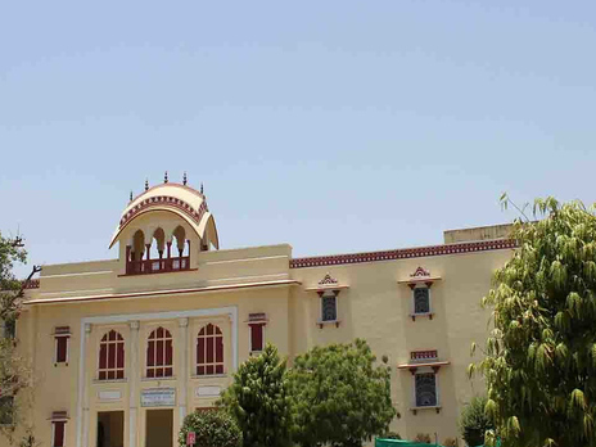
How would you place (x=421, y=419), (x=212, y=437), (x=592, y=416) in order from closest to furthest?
(x=592, y=416) → (x=212, y=437) → (x=421, y=419)

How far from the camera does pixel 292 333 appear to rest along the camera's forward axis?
35.5 metres

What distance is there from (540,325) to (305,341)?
21.7m

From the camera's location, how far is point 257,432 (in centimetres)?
2730

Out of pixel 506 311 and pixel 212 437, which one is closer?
pixel 506 311

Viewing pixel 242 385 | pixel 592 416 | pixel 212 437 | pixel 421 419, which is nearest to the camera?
pixel 592 416

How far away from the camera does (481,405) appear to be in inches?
1218

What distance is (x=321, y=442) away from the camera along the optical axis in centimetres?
3009

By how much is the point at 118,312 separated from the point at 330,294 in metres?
8.39

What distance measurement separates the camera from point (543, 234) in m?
14.8

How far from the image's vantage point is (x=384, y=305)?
113 feet

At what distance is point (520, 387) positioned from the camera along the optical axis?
14050 millimetres

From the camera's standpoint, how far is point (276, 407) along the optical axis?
89.8 ft

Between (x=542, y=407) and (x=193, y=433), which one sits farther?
(x=193, y=433)

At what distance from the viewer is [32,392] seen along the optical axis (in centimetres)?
3738

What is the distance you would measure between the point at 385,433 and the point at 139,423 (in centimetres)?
995

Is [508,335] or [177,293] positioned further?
[177,293]

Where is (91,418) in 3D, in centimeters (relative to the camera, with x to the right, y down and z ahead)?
(-772, 729, 3688)

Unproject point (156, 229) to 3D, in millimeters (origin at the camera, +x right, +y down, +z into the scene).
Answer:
(-5487, 216, 37672)

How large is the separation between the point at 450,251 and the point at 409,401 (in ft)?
17.9

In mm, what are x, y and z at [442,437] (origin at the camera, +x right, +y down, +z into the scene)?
(4917, 7265, 32794)

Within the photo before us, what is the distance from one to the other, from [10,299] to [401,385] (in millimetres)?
15066

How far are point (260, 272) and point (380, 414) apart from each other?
26.5 feet
